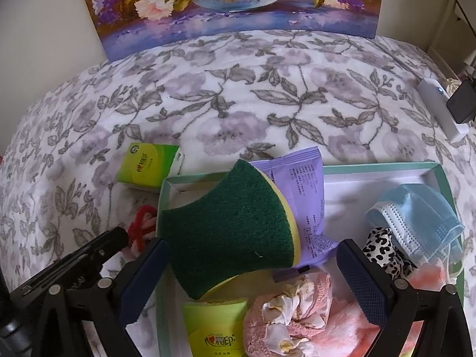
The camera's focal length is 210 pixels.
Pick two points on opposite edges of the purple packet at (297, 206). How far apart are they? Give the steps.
Actual span: about 9.0 cm
Edge pixels: (285, 155), (312, 265)
Apparent span = sqrt((312 - 285)^2 + (265 - 155)^2) = 113 px
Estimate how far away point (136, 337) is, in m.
0.14
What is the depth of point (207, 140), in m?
0.22
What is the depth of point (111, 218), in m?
0.19
